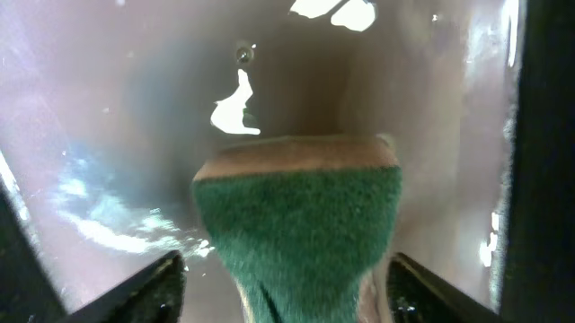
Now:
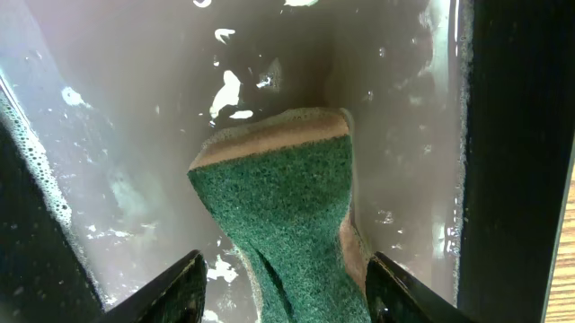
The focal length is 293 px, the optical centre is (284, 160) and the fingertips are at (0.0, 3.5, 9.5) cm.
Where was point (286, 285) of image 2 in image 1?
out of view
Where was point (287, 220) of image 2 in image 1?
[309, 257]
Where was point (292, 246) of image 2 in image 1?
[309, 289]
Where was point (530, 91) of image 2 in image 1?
out of view
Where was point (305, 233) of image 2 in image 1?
[327, 277]
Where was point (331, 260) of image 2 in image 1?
[348, 312]
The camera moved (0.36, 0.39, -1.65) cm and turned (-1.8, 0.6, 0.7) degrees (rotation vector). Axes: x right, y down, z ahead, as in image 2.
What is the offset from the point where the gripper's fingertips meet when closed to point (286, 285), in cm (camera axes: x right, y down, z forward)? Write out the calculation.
In image 1: out of view, so can't triangulate
Estimated depth ~ 9.7 cm
Right of the camera = (x - centre x) * depth / focal length = (286 - 284) * 9.7 / 293 = 0.1 cm
Down from the camera = (y - centre y) * depth / focal length = (285 - 160) * 9.7 / 293 = 4.1 cm
From the fingertips = (right, down, depth) - fingertips = (0.1, 4.1, 9.7) - (0.0, 3.5, 9.5) = (0.1, 0.6, 0.2) cm
Between the fingers? yes
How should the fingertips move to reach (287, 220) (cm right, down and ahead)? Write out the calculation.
In image 1: (309, 257)
Lens distortion: small
Without the rotation = (309, 257) rotated by (1.8, -0.6, -0.7) degrees = (307, 247)
Disparity in y = 247 - 220 = 27 px
Pixels from centre = 247 - 160 = 87 px
Depth = (focal length * move down - pixels from centre * move ahead) / disparity = (293 * 0.39 - 87 * (-1.65)) / 27 = (114.27 - (-143.55)) / 27 = 257.82 / 27 = 9.5 cm
Right of the camera = (x - centre x) * depth / focal length = (287 - 284) * 9.5 / 293 = 0.1 cm
Down from the camera = (y - centre y) * depth / focal length = (220 - 160) * 9.5 / 293 = 1.9 cm
From the fingertips = (right, down, depth) - fingertips = (0.1, 1.9, 9.5) - (0.0, 3.5, 9.5) = (0.1, -1.6, 0.0) cm
Between the fingers? maybe
